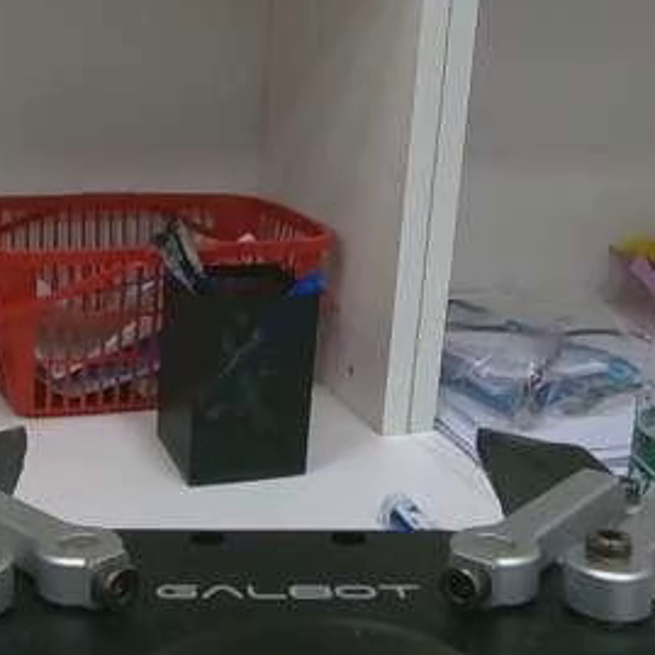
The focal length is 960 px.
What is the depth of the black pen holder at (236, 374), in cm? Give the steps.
Physical size ≈ 12.6 cm
Edges: (231, 480), (243, 266)
Size in pixels = √((243 - 231)² + (480 - 266)²) = 214 px
Depth = focal length × physical size / size in pixels = 960 × 12.6 / 214 = 56.5 cm
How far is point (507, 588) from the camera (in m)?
0.125
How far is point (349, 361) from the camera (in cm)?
65.3
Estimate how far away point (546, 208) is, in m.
0.910
